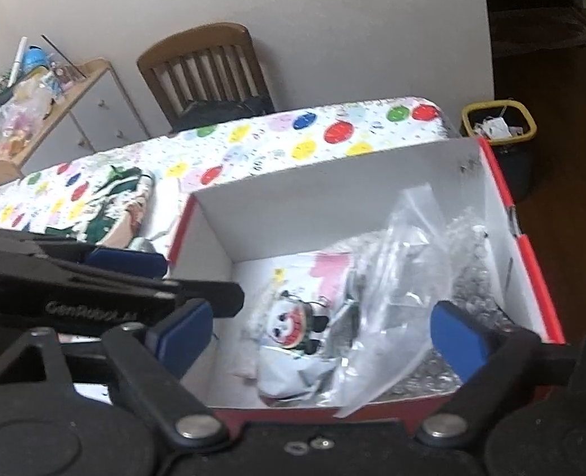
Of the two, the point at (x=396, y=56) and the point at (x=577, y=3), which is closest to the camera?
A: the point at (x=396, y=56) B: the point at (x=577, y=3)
A
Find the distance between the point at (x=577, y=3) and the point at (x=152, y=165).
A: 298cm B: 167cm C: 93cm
A
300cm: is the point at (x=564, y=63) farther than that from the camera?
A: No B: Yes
A
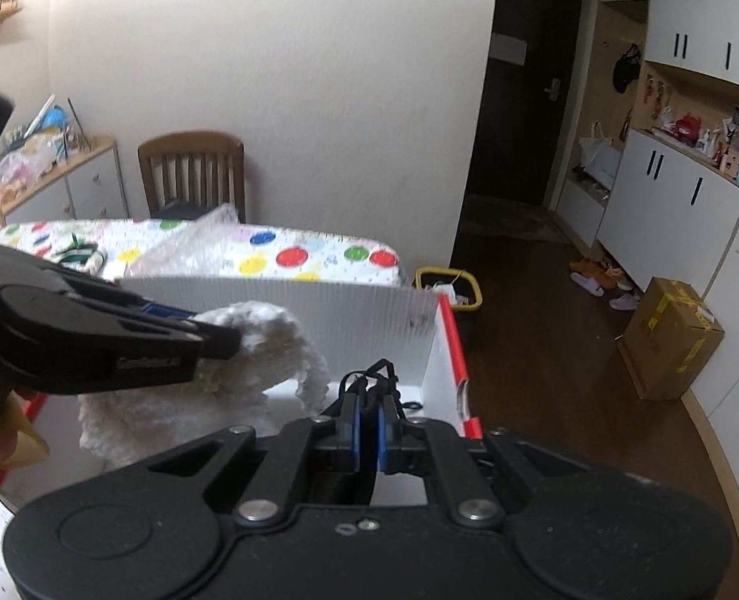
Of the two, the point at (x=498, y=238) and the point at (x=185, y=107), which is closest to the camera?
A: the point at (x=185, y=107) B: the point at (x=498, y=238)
A
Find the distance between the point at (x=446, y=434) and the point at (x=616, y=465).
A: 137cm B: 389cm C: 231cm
A
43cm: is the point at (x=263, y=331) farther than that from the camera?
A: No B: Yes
A
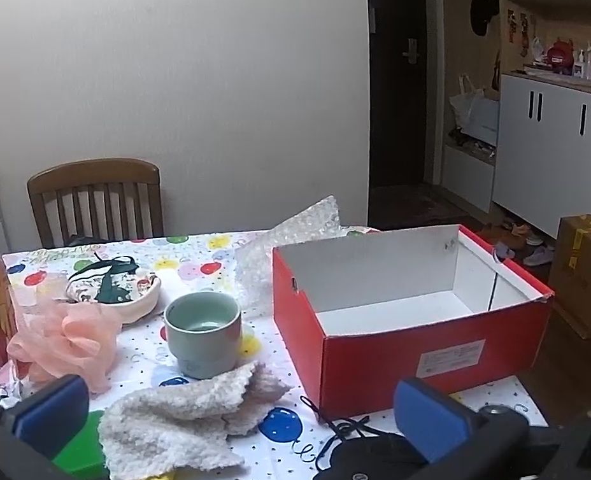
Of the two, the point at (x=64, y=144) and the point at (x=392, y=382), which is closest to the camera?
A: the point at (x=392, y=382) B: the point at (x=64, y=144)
A
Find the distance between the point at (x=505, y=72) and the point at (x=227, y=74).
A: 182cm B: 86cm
A
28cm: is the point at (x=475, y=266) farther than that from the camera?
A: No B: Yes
B
